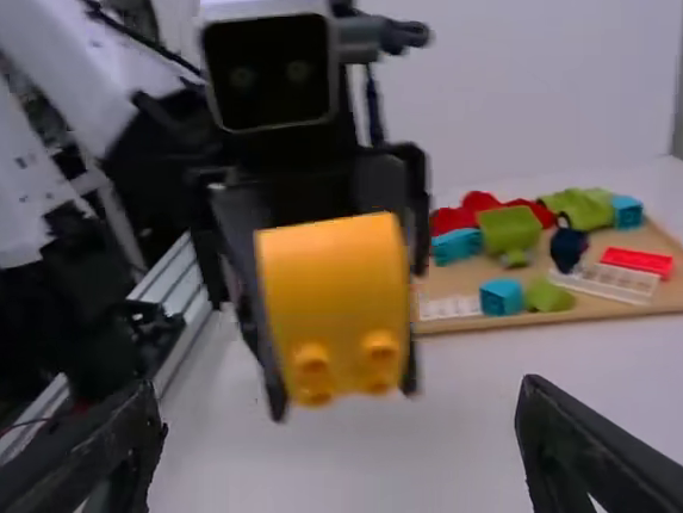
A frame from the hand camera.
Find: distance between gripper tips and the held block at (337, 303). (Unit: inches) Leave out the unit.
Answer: 0.8
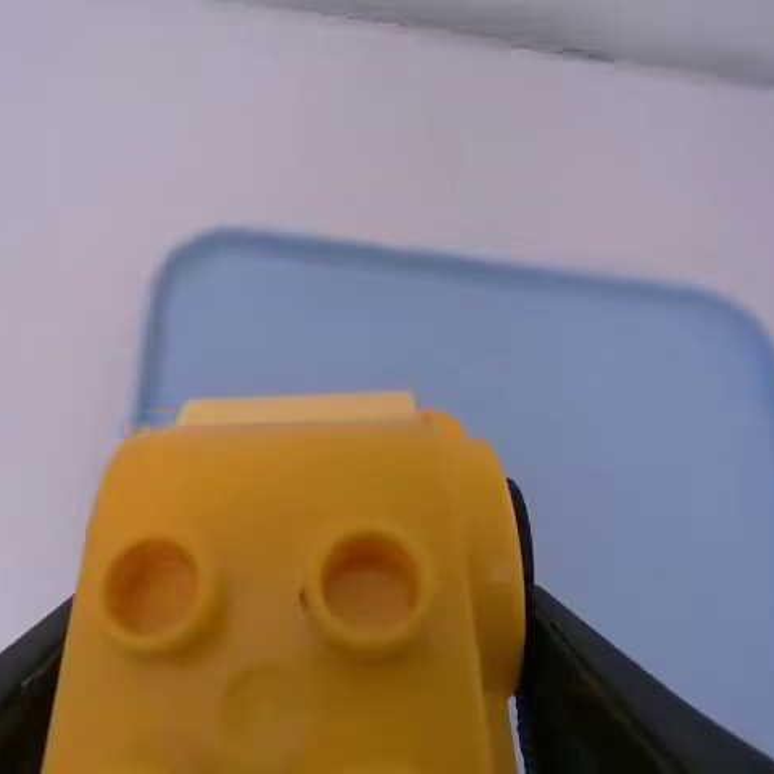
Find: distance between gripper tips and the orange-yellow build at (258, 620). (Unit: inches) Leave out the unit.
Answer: 1.3
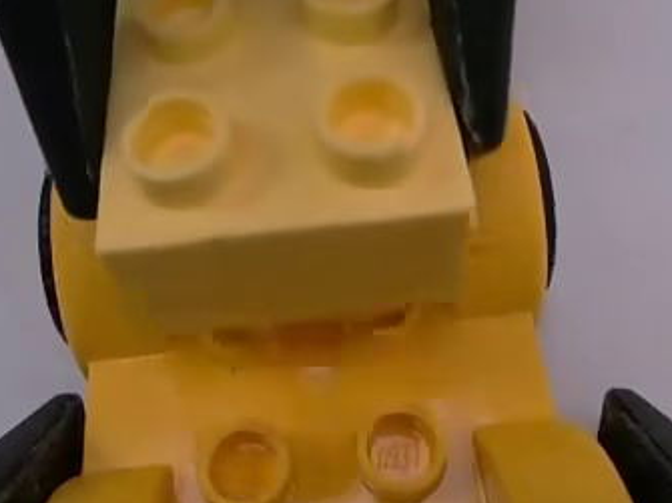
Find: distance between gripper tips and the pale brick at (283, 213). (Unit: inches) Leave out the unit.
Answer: 1.5
